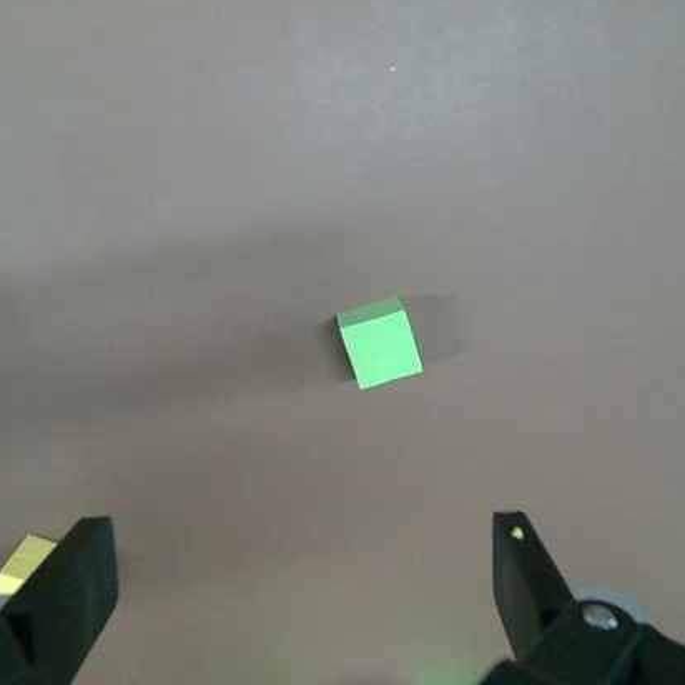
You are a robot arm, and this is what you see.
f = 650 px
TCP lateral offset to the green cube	Right by 38 mm.
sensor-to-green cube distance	566 mm.
